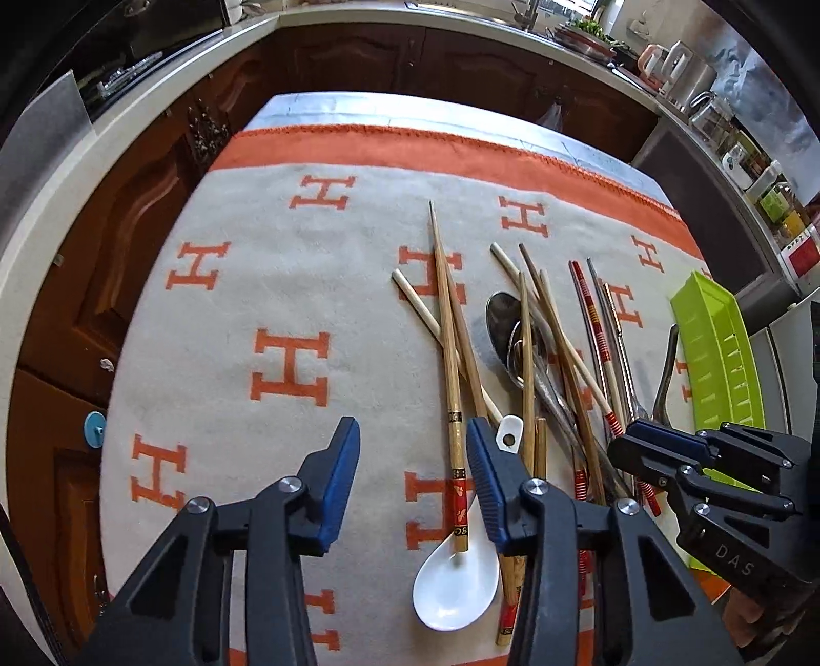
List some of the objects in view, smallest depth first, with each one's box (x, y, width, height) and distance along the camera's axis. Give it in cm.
- white spoon: [413, 415, 110, 217], 12.5 cm
- wooden chopstick: [534, 418, 14, 62], 15.6 cm
- wooden chopstick: [518, 272, 17, 204], 15.8 cm
- wooden chopstick: [429, 201, 39, 352], 16.5 cm
- wooden chopstick: [519, 243, 87, 262], 16.9 cm
- wooden chopstick: [392, 269, 111, 158], 19.5 cm

